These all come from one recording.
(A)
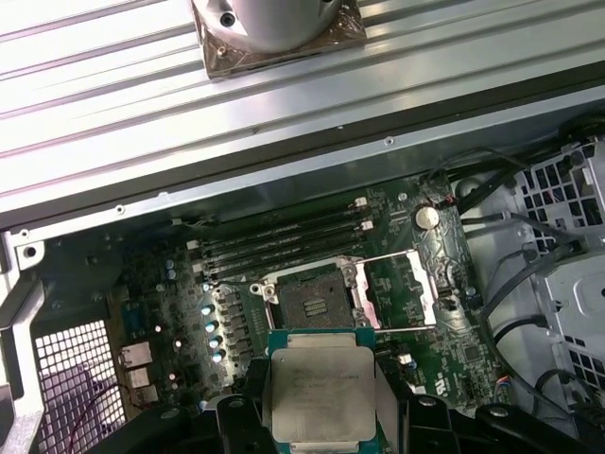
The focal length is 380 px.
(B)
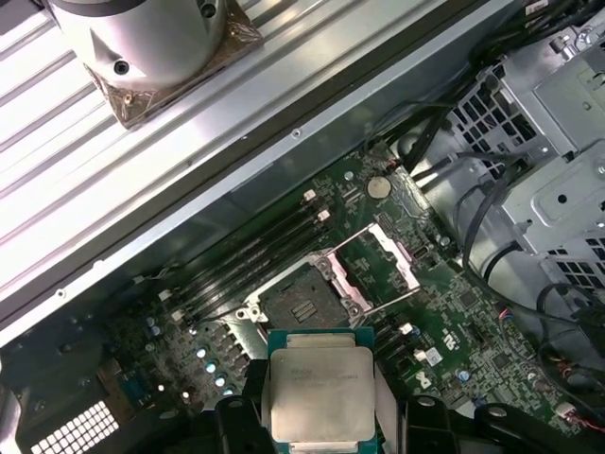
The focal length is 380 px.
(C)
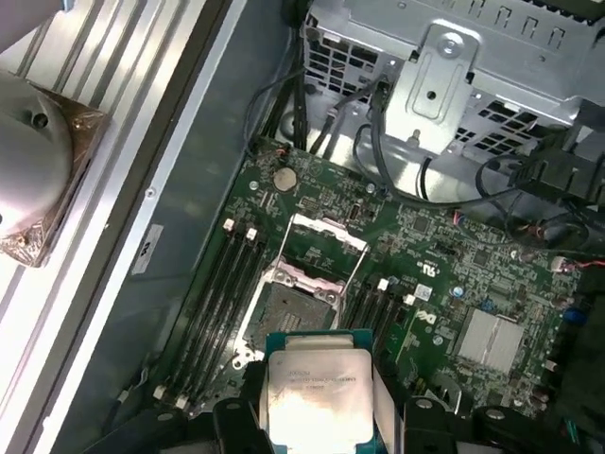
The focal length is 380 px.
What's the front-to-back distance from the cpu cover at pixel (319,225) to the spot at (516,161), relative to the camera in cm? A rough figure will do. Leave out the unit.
6
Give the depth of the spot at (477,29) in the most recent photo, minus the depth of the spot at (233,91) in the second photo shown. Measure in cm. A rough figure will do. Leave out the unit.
-11
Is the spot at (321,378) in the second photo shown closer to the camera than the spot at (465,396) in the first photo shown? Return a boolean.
True
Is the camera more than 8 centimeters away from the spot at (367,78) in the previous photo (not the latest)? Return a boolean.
True
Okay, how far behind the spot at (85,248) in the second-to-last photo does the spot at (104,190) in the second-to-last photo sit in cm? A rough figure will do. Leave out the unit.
18
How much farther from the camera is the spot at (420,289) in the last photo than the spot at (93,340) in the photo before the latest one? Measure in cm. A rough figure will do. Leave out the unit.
4
